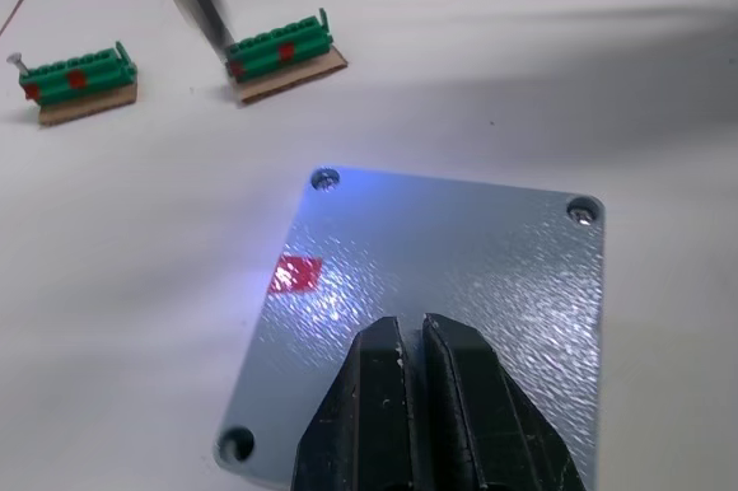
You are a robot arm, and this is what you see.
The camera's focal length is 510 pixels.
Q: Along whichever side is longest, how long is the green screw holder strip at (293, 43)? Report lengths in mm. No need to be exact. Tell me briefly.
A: 48 millimeters end to end.
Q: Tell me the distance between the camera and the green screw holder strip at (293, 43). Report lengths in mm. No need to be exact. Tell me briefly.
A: Somewhere near 218 millimeters.
